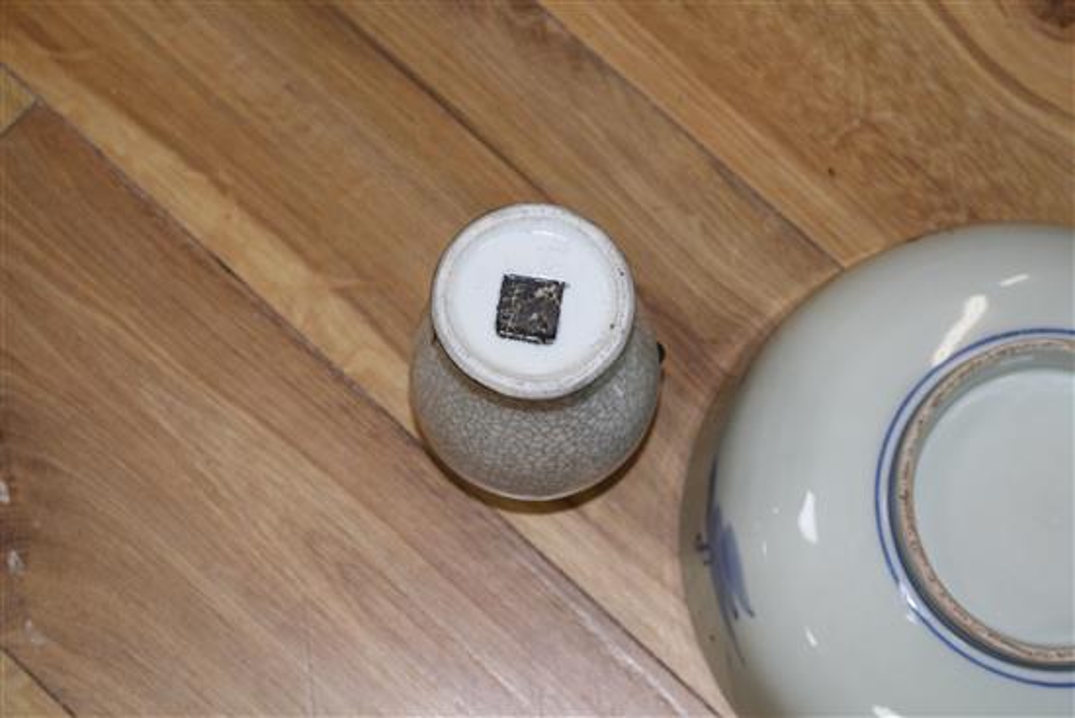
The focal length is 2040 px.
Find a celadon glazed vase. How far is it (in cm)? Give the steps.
Pixel: (532, 357)
Edge pixels: (528, 204), (536, 497)
Size in the image = sqrt((536 - 528)**2 + (497 - 204)**2) = 293 px
True size ~ 11.5 cm
Distance = focal length * true size / size in the image = 2040 * 11.5 / 293 = 80.1 cm
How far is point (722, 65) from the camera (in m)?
1.02
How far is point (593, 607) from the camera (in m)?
0.97
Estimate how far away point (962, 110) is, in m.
1.02
